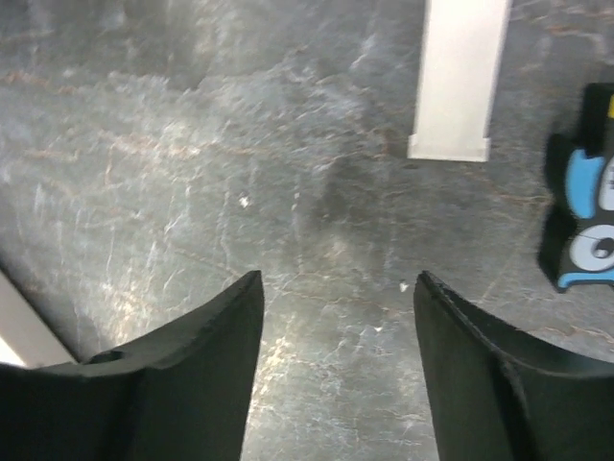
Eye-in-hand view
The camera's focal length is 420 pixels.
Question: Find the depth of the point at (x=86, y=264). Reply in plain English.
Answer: Approximately 183 mm.

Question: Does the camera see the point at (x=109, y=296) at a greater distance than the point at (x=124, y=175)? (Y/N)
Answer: Y

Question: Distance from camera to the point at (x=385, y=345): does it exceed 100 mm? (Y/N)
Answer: Y

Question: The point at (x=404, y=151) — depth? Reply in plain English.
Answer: That's 143 mm.

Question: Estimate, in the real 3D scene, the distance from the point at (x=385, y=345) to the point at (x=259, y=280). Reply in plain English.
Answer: 72 mm

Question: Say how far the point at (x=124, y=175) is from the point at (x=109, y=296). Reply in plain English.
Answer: approx 59 mm

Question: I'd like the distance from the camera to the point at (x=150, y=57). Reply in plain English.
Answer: 142 mm, roughly.

